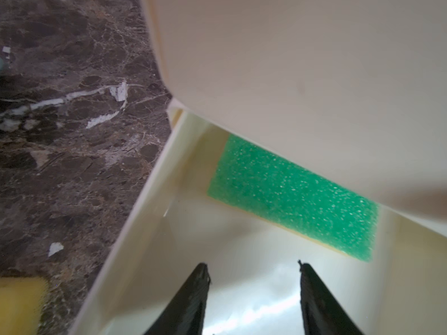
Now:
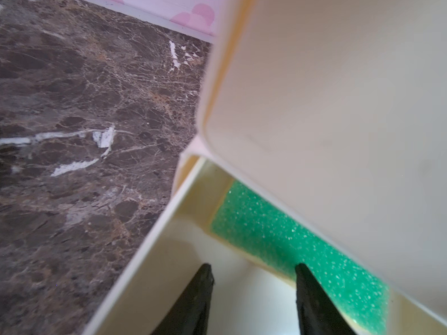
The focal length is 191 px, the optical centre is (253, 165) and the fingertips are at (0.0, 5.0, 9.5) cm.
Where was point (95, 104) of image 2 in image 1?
[106, 62]
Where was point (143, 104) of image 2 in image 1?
[147, 57]
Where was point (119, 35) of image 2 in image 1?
out of view
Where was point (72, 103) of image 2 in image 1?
[87, 64]
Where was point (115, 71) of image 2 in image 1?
[115, 26]
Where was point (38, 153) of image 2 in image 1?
[72, 111]
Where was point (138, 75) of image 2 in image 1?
[137, 27]
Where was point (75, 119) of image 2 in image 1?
[92, 78]
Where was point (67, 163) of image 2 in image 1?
[96, 117]
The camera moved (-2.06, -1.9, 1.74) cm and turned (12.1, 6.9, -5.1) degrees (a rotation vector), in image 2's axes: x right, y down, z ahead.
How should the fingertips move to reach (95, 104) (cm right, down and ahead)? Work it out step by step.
Same point in image 1: (106, 62)
Lens distortion: small, but non-square pixels can throw off triangulation
Depth ≈ 17.9 cm
Right of the camera ≈ -14.8 cm
Down from the camera ≈ -5.4 cm
From the fingertips = (right, down, depth) - fingertips = (-14.8, -5.4, 17.9) - (0.0, 5.0, 9.5) = (-14.8, -10.4, 8.4) cm
Would closing now pinch that exact spot? no
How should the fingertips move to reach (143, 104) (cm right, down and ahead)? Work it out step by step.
Same point in image 1: (147, 57)
Lens distortion: small, but non-square pixels can throw off triangulation
Depth ≈ 19.9 cm
Right of the camera ≈ -11.5 cm
Down from the camera ≈ -6.0 cm
From the fingertips = (right, down, depth) - fingertips = (-11.5, -6.0, 19.9) - (0.0, 5.0, 9.5) = (-11.5, -11.0, 10.4) cm
Would closing now pinch that exact spot? no
